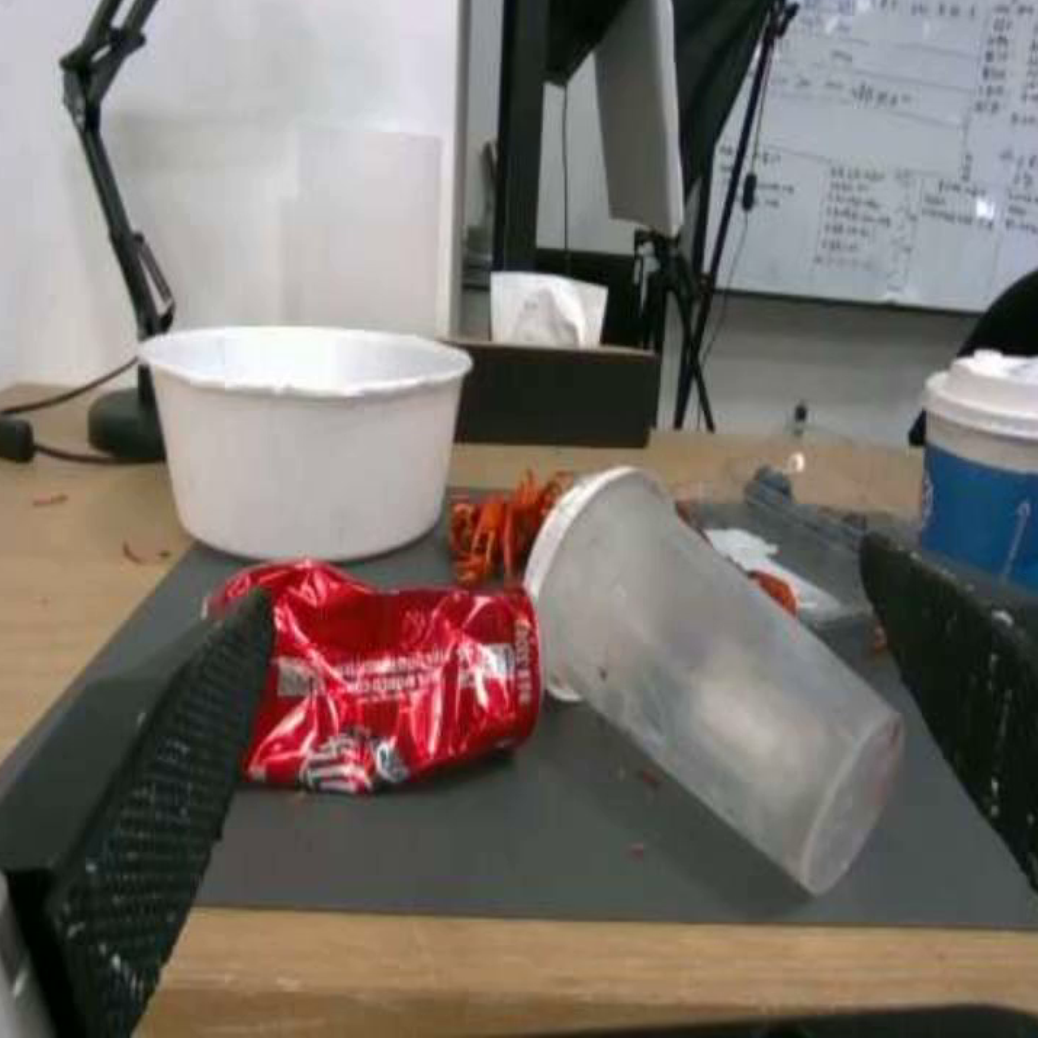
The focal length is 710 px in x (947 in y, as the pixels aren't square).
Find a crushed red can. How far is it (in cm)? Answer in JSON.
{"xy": [388, 699], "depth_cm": 27.8}
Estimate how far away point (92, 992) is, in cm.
6.9
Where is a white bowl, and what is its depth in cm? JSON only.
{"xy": [309, 437], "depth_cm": 40.9}
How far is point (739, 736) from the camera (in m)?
0.243
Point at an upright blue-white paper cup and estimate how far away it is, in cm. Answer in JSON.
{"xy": [1011, 465], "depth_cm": 33.6}
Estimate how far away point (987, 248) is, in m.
2.540
